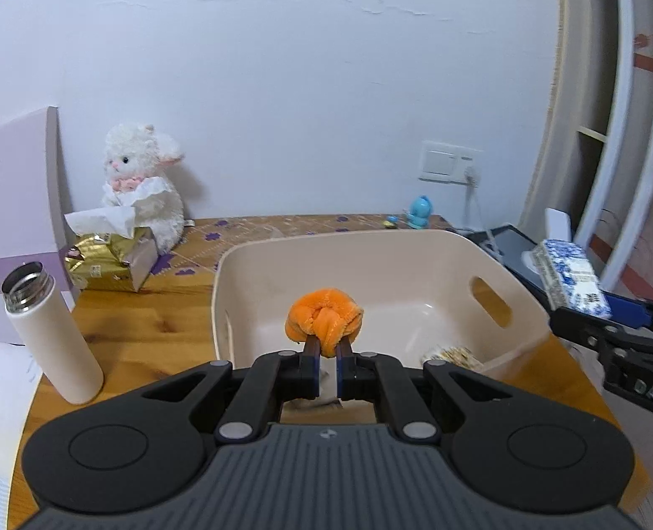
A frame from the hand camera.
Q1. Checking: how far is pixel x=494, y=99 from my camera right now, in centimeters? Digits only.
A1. 59.4

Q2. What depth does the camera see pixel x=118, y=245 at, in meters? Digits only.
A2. 0.397

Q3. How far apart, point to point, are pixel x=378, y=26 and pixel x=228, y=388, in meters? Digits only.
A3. 0.644

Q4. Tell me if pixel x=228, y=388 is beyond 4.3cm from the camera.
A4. Yes.

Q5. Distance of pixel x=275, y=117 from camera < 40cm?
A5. No.

